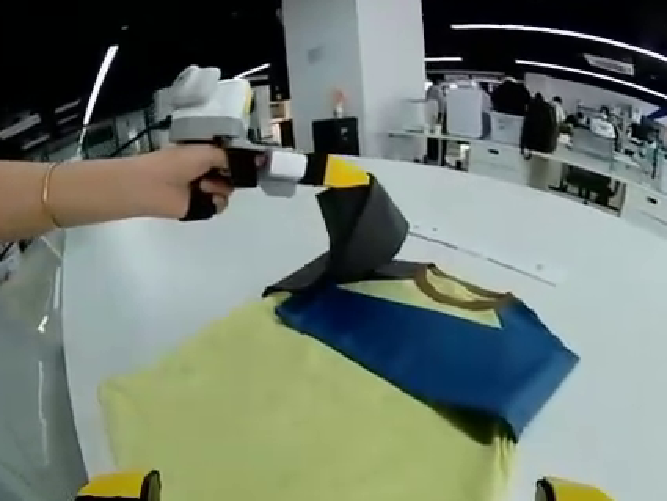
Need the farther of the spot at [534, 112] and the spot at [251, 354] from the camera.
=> The spot at [534, 112].
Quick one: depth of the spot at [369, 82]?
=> It's 110.3 in away.
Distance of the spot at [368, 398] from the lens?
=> 10.2 in or so.
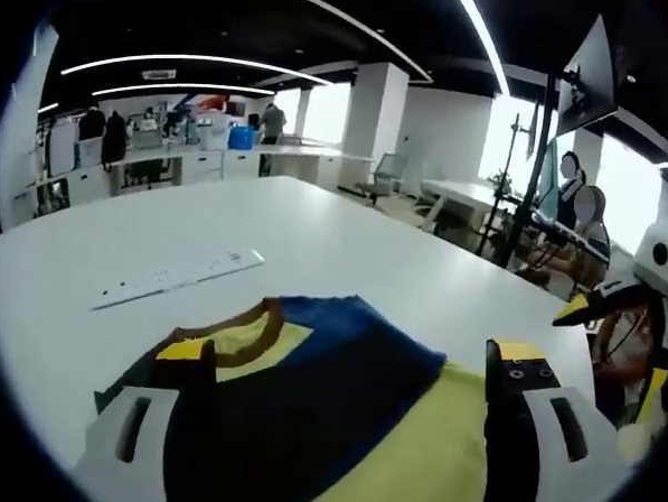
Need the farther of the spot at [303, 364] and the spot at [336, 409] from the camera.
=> The spot at [303, 364].
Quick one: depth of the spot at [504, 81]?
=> It's 86.5 in away.
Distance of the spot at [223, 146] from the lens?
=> 78.8 in or so.
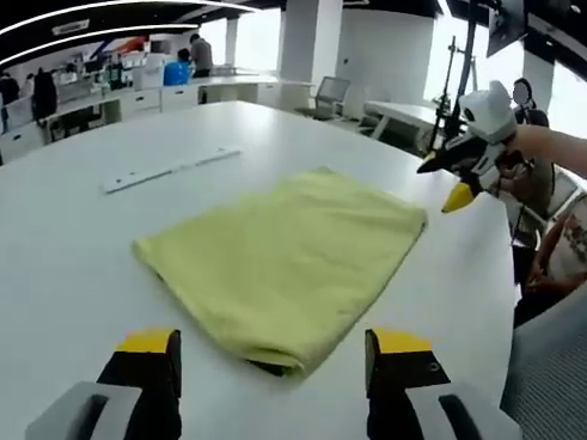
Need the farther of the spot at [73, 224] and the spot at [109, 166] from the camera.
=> The spot at [109, 166].
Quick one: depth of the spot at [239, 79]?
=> It's 115.1 in away.
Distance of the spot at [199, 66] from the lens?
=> 138.9 in or so.
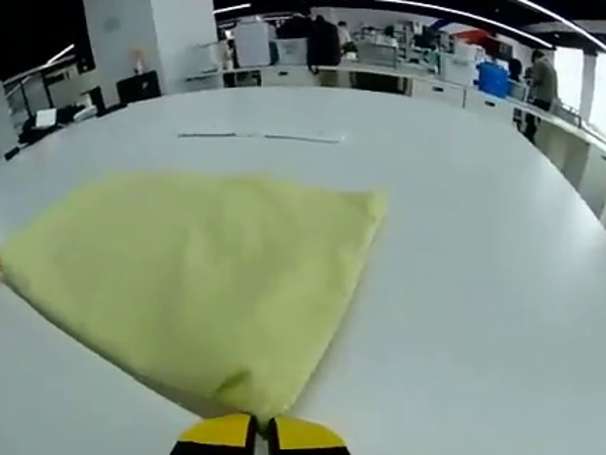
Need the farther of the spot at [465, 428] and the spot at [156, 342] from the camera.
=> The spot at [156, 342].
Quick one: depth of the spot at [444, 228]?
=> It's 9.6 in away.
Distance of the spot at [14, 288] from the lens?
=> 6.9 in or so.
